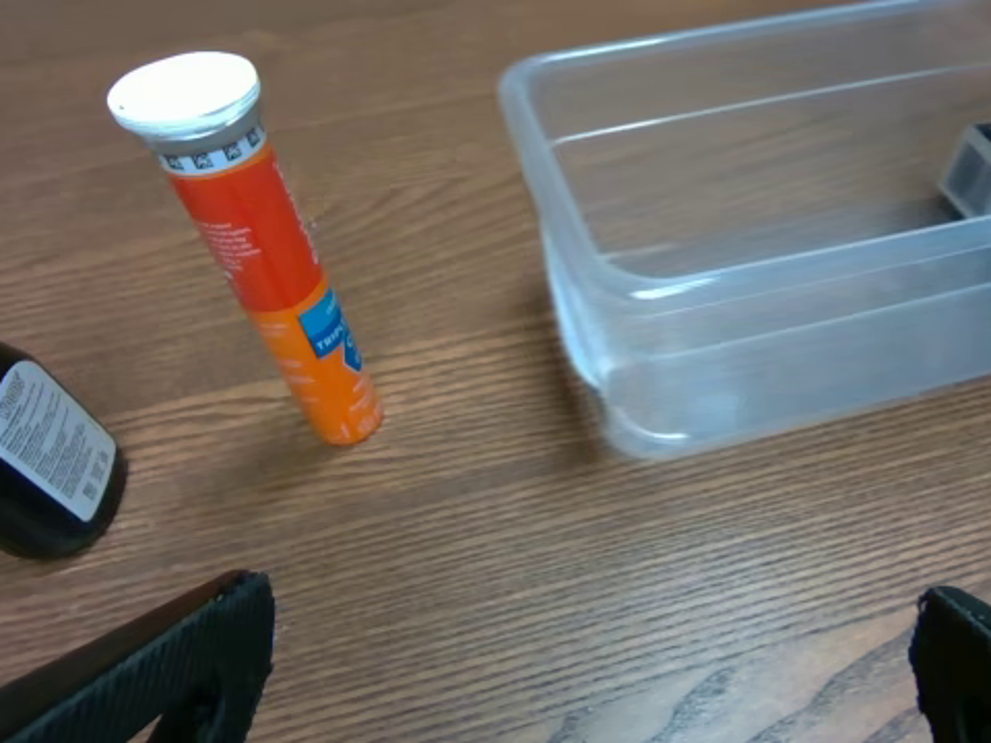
Q: What's the range from the camera to the dark bottle at (25, 463)?
(a) 34.6 centimetres
(b) 20.3 centimetres
A: b
Q: Tell me the gap between the fingertips and the container at (783, 292).
(a) 11.8 centimetres
(b) 5.7 centimetres
A: a
Q: How far laterally do the gripper fingers have to travel to be aligned with the dark bottle at (25, 463)?
(a) 17.3 centimetres to the left
(b) 17.3 centimetres to the right
A: a
